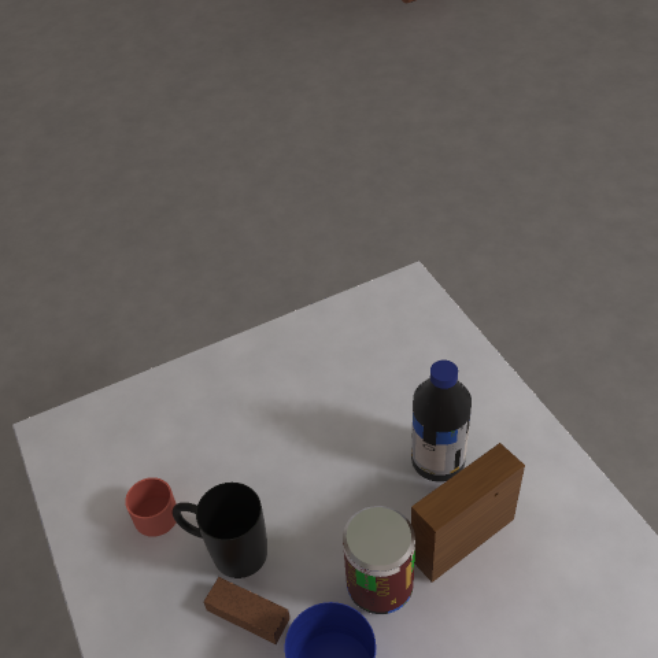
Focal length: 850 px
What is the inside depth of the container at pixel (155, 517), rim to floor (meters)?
0.04 meters
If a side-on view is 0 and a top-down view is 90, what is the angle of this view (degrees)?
48 deg
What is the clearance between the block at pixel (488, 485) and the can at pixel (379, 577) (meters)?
0.01 meters
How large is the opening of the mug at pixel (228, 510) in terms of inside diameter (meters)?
0.07 meters
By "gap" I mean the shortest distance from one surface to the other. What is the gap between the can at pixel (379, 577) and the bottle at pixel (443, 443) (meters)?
0.11 meters
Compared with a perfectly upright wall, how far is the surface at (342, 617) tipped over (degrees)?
3 deg
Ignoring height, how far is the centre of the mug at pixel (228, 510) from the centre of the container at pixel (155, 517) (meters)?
0.12 meters
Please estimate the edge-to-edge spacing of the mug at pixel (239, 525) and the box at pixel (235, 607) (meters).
0.01 meters
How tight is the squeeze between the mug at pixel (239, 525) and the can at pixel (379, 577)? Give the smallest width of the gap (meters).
0.09 meters
